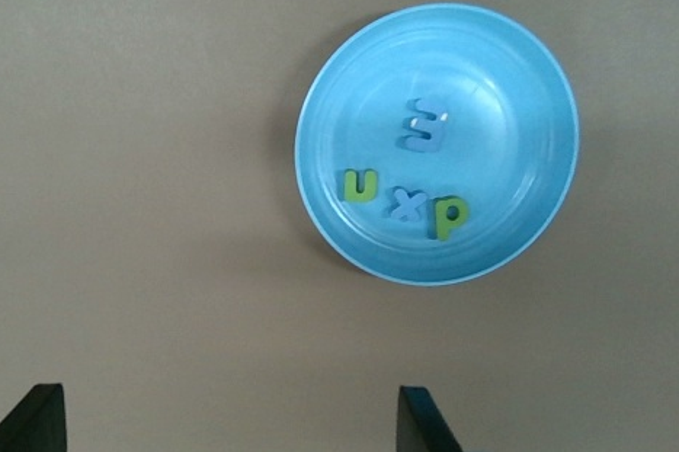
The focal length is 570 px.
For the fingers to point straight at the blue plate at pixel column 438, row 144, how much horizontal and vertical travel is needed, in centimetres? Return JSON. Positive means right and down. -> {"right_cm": 13.6, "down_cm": -8.5}
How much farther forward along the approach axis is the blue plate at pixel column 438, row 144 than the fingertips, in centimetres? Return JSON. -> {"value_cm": 25.7}
